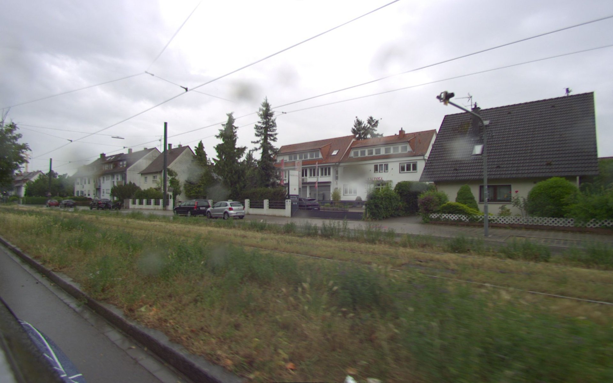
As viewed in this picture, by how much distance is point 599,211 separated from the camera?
14253 millimetres

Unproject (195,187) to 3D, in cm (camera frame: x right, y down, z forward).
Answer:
(-1845, -57, 5532)

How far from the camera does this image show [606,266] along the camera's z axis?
7.11 meters

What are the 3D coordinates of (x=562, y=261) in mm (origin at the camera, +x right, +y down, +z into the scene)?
(6175, 1642, 7549)

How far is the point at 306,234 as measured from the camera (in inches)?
514

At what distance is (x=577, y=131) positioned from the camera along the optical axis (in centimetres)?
2045

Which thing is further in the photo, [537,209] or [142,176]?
[142,176]

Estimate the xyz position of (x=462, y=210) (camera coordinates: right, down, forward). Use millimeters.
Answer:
(9157, 1106, 18129)

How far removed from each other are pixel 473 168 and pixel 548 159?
13.9ft

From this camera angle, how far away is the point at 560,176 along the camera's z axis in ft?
61.3

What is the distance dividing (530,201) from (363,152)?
3463 centimetres

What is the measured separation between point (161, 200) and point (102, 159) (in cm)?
4746

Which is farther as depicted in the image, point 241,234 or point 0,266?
point 241,234

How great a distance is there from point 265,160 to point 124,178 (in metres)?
48.9

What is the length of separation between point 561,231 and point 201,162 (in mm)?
51161

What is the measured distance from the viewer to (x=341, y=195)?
5381 centimetres

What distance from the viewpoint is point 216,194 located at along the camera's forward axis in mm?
35389

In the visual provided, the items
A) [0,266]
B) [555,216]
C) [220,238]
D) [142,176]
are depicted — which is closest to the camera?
[0,266]

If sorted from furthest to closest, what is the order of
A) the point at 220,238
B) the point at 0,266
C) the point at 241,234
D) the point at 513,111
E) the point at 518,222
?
the point at 513,111, the point at 518,222, the point at 241,234, the point at 220,238, the point at 0,266

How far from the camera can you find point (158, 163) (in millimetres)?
58702

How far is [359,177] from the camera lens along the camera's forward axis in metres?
51.6

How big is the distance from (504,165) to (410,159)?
24770 mm
